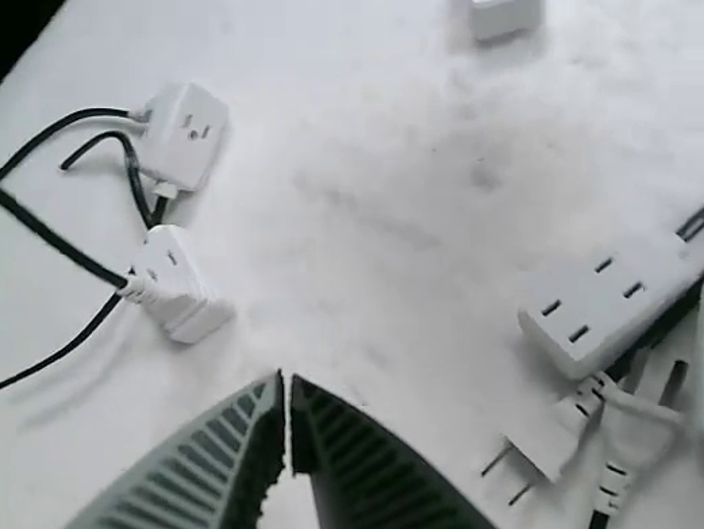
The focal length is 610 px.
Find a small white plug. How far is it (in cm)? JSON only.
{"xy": [166, 283], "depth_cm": 25.4}
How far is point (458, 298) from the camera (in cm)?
23.4
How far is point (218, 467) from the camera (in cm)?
9.9
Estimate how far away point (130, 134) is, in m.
0.35
